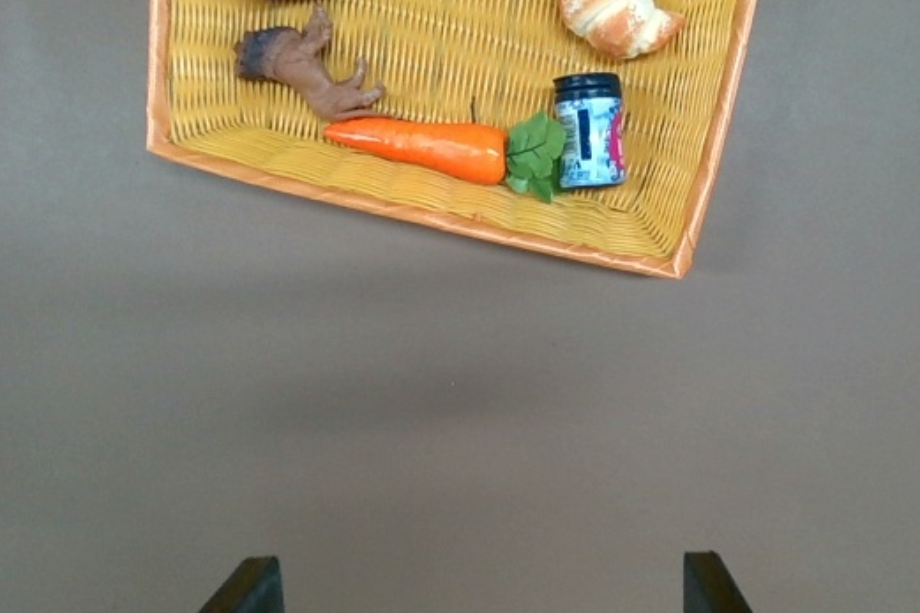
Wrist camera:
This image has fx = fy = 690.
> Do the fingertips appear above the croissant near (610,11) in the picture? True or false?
False.
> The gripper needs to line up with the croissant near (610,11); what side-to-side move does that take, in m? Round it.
0.07 to the right
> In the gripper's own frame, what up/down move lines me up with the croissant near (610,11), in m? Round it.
0.23 up
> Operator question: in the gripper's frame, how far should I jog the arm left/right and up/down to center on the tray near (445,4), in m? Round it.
0.05 to the left, then 0.25 up
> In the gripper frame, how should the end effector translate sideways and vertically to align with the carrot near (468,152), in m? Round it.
0.03 to the left, then 0.14 up
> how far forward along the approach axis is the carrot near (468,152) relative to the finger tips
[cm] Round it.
35
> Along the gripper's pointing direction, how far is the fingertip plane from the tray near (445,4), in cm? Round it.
37
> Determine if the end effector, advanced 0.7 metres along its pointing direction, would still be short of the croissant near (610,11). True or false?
False.
